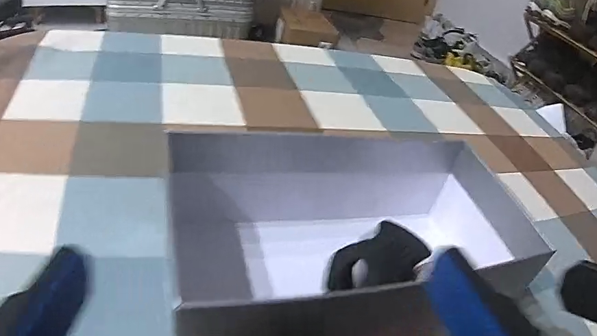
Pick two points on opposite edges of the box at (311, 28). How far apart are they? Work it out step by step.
Physical size ≈ 20.3 cm
Edges: (277, 24), (337, 31)
Apparent size = sqrt((337 - 277)^2 + (31 - 24)^2) = 60 px
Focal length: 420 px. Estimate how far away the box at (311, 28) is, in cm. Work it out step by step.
Distance = focal length * physical size / apparent size = 420 * 20.3 / 60 = 142.1 cm
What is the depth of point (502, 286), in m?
0.164
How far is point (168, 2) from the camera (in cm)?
124.6
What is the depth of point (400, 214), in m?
0.259
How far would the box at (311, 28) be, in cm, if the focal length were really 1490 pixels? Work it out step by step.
Distance = focal length * physical size / apparent size = 1490 * 20.3 / 60 = 504.1 cm
